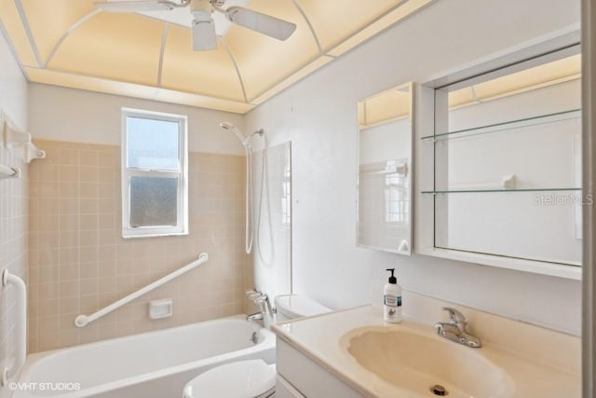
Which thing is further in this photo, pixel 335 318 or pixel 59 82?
pixel 59 82

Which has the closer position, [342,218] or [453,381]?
[453,381]

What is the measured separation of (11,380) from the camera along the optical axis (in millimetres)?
1693

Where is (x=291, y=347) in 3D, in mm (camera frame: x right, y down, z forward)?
(-22, 539, 1196)

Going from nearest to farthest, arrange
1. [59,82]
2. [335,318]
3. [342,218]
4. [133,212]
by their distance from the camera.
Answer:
1. [335,318]
2. [342,218]
3. [59,82]
4. [133,212]

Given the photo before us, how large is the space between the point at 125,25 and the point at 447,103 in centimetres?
194

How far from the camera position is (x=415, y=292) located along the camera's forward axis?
140 centimetres

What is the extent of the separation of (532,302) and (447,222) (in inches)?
15.4

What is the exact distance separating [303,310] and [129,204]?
163 centimetres

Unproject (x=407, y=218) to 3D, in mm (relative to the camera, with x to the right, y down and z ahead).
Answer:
(467, 83, 1402)

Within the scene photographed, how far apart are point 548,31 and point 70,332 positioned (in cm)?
305

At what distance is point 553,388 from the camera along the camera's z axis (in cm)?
87

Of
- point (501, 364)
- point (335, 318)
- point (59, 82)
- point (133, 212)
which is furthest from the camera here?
point (133, 212)

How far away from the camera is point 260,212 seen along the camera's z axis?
2.77 m

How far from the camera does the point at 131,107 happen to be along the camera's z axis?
2502 mm

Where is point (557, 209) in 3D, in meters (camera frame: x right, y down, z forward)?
(0.81, 0.03, 1.02)

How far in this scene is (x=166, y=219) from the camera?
8.91 feet

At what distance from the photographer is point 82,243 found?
7.68 ft

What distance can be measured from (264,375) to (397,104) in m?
1.51

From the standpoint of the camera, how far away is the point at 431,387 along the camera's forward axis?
111cm

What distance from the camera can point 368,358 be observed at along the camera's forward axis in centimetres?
120

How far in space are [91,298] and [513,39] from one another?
2836 millimetres

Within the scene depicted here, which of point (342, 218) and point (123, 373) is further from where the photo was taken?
point (123, 373)
